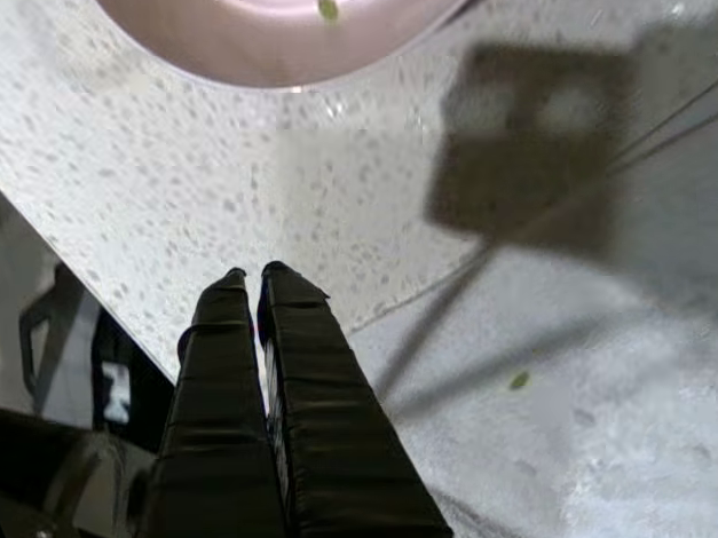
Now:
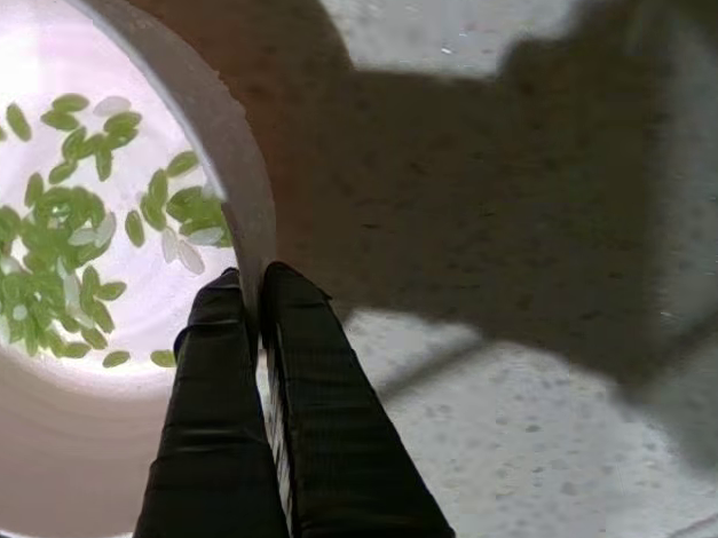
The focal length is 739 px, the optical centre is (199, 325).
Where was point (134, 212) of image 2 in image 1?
out of view
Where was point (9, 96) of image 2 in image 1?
out of view
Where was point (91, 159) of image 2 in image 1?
out of view
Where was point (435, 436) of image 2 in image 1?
[407, 79]
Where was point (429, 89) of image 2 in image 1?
out of view
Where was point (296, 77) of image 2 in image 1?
out of view
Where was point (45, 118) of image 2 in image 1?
out of view
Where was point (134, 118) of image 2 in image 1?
out of view
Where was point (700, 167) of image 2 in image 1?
out of view
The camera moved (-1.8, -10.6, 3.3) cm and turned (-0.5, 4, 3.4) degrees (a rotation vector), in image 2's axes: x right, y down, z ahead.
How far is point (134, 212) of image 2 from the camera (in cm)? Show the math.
Same point in image 1: out of view, so can't triangulate
Depth by eye ≈ 17.2 cm
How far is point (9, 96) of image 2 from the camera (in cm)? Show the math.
Same point in image 1: out of view, so can't triangulate
Depth by eye ≈ 17.0 cm
